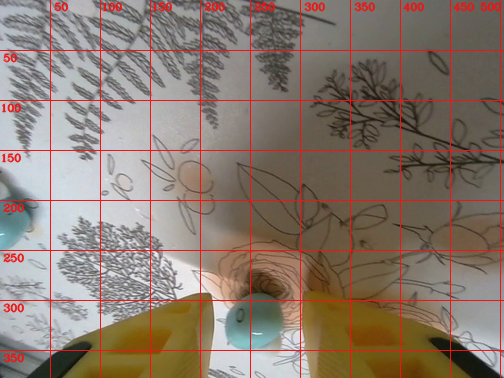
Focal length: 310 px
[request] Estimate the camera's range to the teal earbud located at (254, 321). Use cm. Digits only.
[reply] 9.2
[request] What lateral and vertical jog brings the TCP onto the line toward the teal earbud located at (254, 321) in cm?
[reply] 0.1 to the left, 0.4 down
